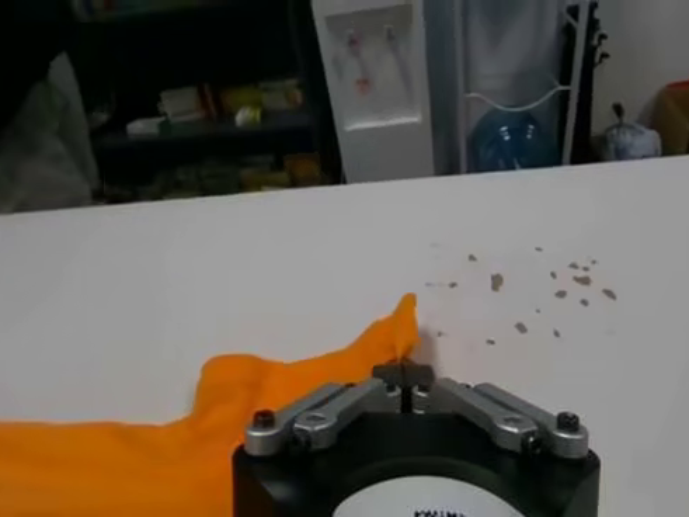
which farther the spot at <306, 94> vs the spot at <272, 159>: the spot at <272, 159>
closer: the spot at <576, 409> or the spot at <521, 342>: the spot at <576, 409>
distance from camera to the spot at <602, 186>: 15 inches
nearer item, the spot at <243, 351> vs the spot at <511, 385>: the spot at <511, 385>
